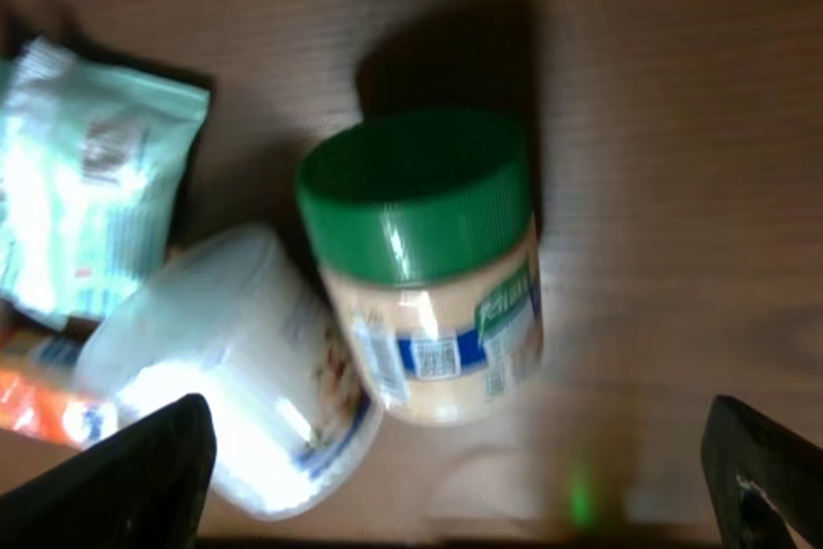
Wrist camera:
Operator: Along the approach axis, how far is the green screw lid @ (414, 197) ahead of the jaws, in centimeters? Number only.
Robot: 5.4
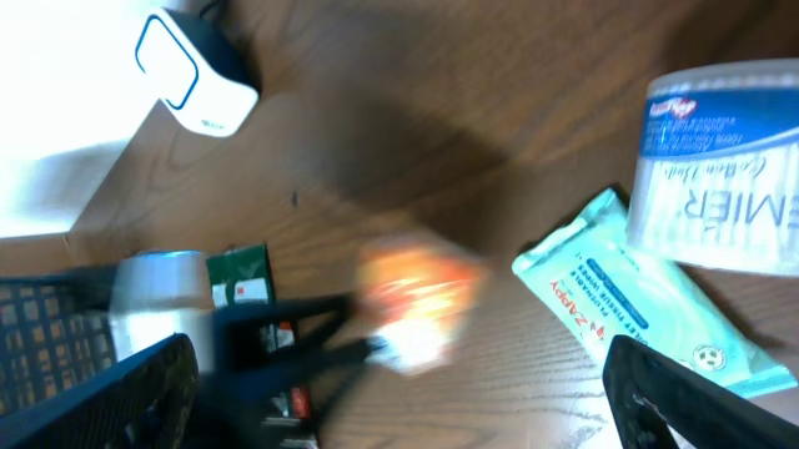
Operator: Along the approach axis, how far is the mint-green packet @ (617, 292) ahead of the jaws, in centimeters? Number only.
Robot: 13.2
